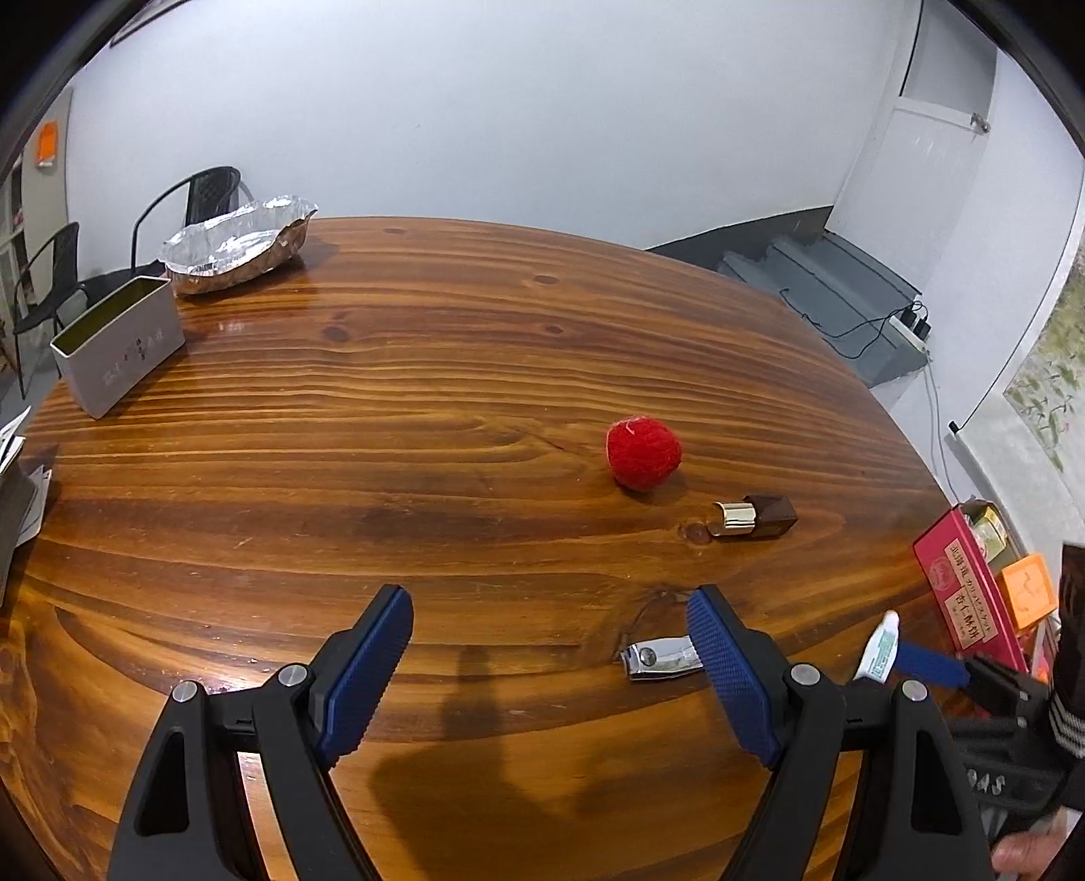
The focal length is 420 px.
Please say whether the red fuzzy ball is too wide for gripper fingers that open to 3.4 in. no
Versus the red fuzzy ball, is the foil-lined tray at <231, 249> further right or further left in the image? left
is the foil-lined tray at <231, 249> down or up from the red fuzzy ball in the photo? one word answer up
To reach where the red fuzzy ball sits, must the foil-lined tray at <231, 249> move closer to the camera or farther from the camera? closer
